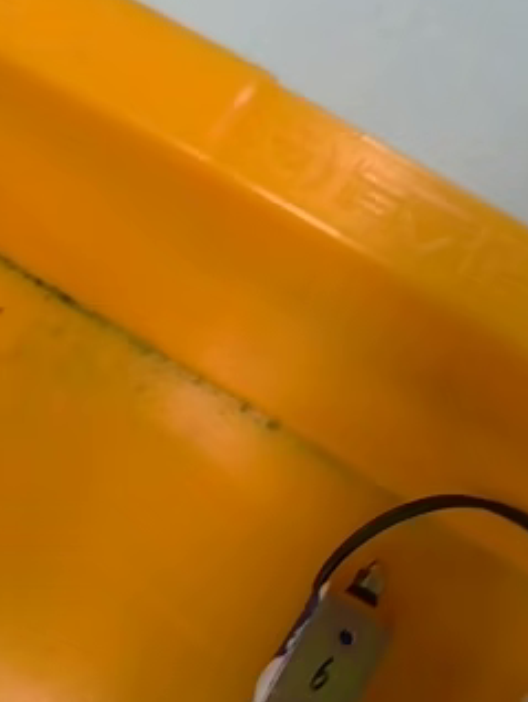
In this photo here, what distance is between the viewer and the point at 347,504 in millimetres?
168

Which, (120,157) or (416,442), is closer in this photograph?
(120,157)

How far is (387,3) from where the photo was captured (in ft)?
0.700

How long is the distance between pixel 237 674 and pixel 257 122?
9.7cm

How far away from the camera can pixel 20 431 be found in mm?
166

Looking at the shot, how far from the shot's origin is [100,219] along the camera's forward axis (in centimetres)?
14.1

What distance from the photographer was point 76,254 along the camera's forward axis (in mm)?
157

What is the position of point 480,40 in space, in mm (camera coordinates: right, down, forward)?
(48, -69, 212)

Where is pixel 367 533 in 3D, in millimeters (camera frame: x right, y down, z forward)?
(19, 34, 163)

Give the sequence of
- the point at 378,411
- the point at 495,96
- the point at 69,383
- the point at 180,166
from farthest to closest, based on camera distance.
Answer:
the point at 495,96, the point at 69,383, the point at 378,411, the point at 180,166

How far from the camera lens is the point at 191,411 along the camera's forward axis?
171 millimetres

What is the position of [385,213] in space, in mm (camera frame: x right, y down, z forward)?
(15, -17, 114)

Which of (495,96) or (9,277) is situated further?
(495,96)

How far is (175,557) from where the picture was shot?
0.161m

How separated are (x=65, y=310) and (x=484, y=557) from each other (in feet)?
0.314

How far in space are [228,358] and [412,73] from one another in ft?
0.290

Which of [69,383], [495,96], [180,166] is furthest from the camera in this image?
[495,96]

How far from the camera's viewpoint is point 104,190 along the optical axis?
13.2 cm

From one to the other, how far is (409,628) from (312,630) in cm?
2.7

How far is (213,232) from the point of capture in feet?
0.413

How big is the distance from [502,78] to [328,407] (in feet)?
0.323

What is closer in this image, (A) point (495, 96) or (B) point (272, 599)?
(B) point (272, 599)

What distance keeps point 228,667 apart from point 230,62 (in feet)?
0.335
